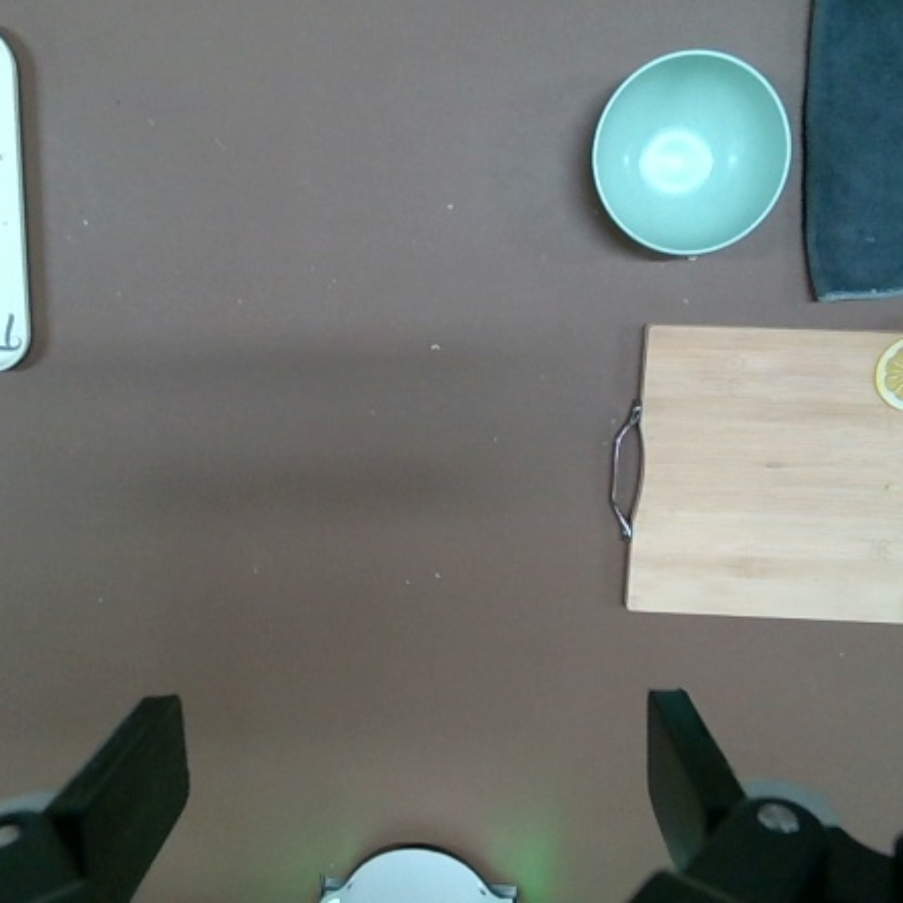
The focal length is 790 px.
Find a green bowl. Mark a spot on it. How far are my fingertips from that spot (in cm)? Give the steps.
Where the fingertips would meet: pixel (418, 704), depth ≈ 16.4 cm
Green bowl: pixel (694, 131), depth ≈ 56.8 cm
Forward = object depth − fingertip depth = 56.8 − 16.4 = 40.4 cm
Right of the fingertips ≈ 17.3 cm
Down from the fingertips ≈ -26.8 cm
Total distance = √(forward² + right² + down²) = √(40.4² + 17.3² + (-26.8)²) = 51.5 cm
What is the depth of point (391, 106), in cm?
58.6
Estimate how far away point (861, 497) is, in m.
0.622
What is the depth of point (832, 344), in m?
0.599
